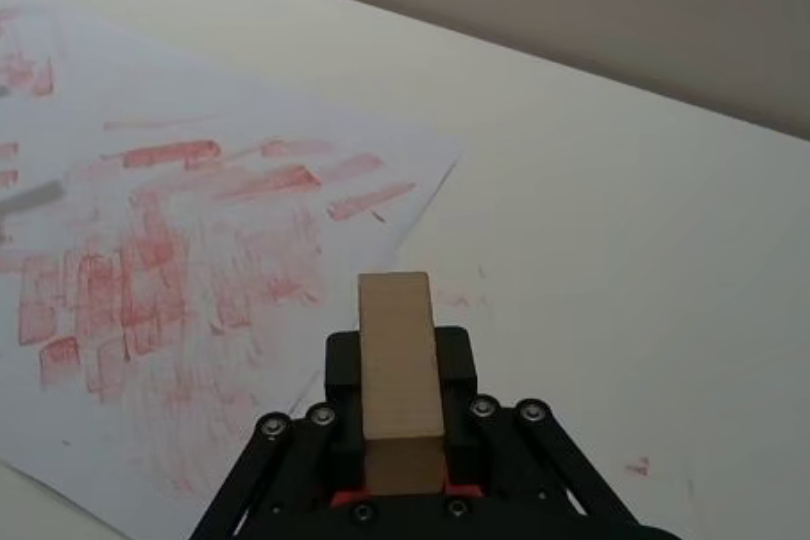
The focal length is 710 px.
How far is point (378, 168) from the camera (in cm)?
30.9
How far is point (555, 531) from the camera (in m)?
0.103
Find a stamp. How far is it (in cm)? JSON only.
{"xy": [399, 381], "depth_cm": 15.1}
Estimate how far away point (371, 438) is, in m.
0.144
